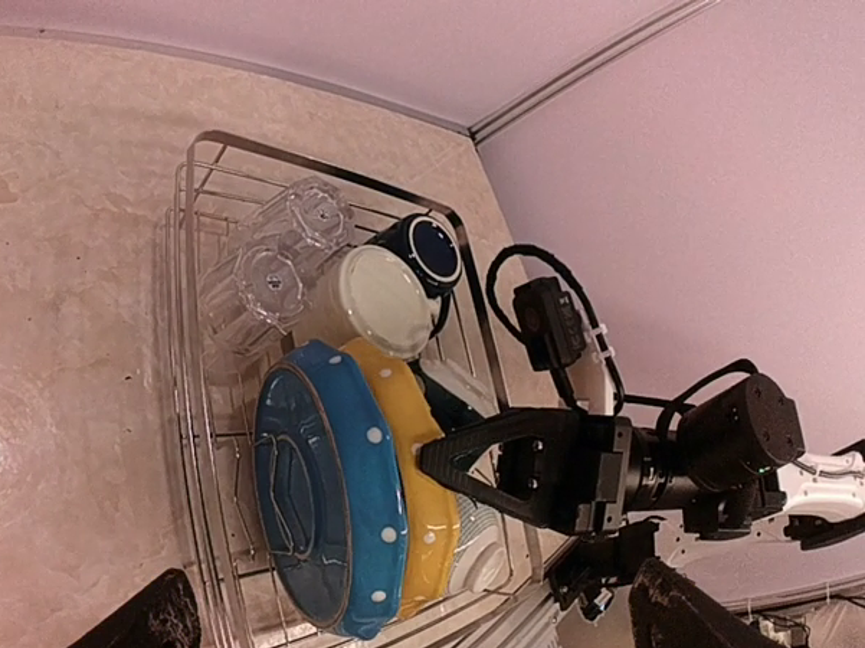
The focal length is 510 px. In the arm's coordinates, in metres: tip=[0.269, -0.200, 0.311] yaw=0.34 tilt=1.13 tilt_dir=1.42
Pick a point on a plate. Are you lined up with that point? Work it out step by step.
Plate: at (325, 468)
Where the gripper would land if it went straight down: (107, 568)
Gap right in the image: about 0.073 m
Gap up in the image: about 0.063 m
Image right, in the arm's axes = (cos(yaw), sin(yaw)) = (cos(0.34), sin(0.34)) = (0.943, 0.333)
Image up, in the arm's axes = (-sin(yaw), cos(yaw)) = (-0.333, 0.943)
Move = gap right * image right + gap up * image up = 0.073 * (0.943, 0.333) + 0.063 * (-0.333, 0.943) = (0.048, 0.084) m
Goal = tip + move = (0.269, -0.200) + (0.048, 0.084) = (0.317, -0.116) m
Distance to move = sqrt(0.048^2 + 0.084^2) = 0.097 m
Lined up (within 0.02 m)? 0.097 >= 0.02, so no
